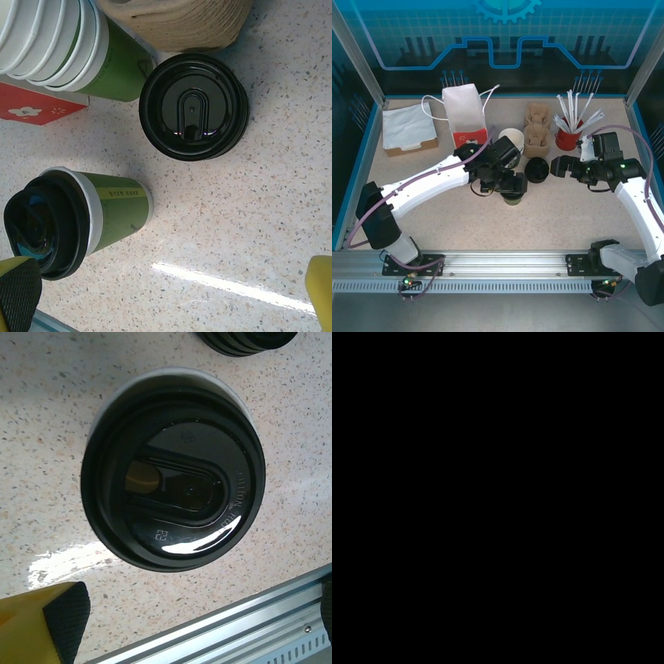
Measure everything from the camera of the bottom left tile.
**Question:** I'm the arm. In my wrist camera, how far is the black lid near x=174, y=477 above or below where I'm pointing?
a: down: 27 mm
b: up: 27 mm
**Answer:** b: up: 27 mm

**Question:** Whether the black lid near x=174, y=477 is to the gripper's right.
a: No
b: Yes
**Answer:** a: No

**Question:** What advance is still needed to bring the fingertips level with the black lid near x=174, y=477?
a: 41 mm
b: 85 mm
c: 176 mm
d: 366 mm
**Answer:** a: 41 mm

